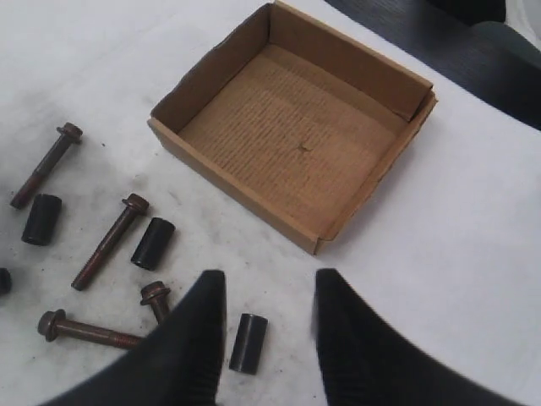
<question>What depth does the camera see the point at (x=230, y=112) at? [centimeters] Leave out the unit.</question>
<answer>34.6</answer>
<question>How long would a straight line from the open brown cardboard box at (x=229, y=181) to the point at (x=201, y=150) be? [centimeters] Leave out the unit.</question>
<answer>6.3</answer>
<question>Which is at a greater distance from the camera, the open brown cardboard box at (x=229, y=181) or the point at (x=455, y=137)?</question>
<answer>point at (x=455, y=137)</answer>
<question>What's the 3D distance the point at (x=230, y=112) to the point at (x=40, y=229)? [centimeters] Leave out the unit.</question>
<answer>16.5</answer>
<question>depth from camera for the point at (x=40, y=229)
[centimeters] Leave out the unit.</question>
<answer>28.8</answer>
